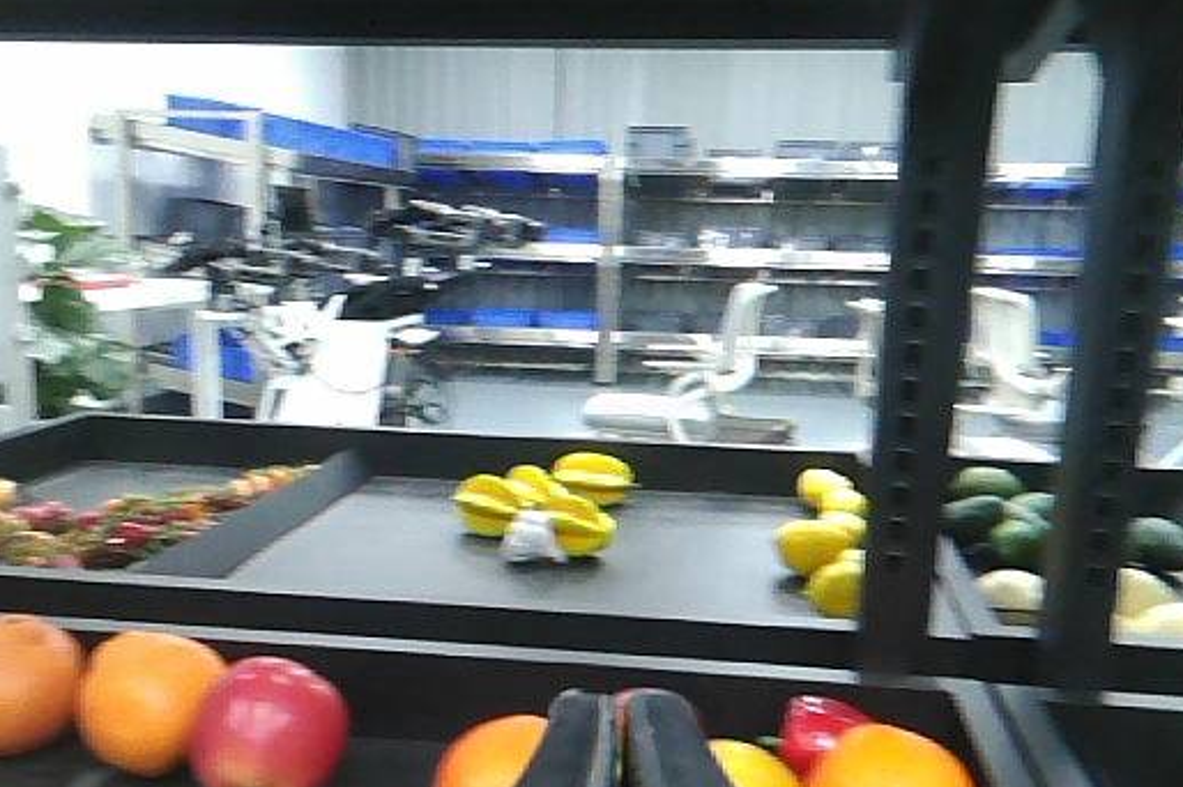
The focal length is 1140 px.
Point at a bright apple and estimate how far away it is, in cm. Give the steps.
Pixel: (268, 746)
Edge pixels: (199, 718), (341, 757)
Span in pixels = √((341 − 199)² + (757 − 718)²) = 147 px
Physical span ≈ 8.9 cm
Distance from the camera = focal length × physical span / span in pixels = 1140 × 8.9 / 147 = 69.0 cm
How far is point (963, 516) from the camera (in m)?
1.282
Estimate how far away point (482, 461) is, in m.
1.590
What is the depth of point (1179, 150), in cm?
69.7
